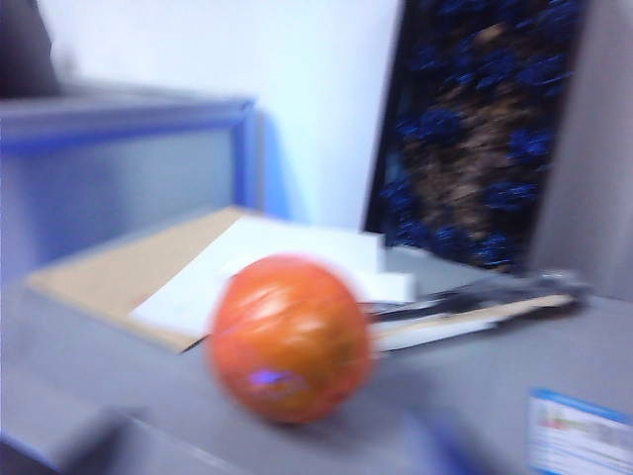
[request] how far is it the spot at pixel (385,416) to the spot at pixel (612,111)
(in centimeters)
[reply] Roughly 54.4 cm
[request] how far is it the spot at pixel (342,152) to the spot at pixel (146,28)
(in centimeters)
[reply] Roughly 48.2 cm
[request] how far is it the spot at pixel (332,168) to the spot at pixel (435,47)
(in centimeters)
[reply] Roughly 27.9 cm
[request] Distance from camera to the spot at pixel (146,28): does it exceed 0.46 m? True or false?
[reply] True
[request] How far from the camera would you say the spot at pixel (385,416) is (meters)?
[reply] Roughly 0.223 m
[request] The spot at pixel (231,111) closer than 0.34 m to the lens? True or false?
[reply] False
